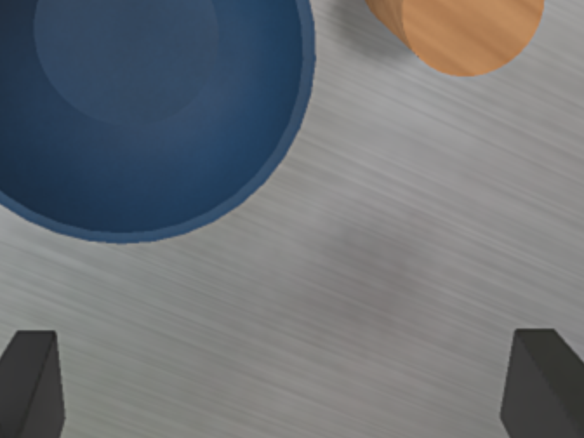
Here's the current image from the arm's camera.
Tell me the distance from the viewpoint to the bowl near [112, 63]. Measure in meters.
0.211 meters

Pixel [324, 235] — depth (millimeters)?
239 millimeters

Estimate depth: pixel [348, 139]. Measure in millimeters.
228 millimeters

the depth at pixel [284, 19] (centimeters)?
19.2 centimeters

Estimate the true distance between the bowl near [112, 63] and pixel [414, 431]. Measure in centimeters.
15.3 centimeters

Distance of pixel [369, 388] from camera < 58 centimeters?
yes

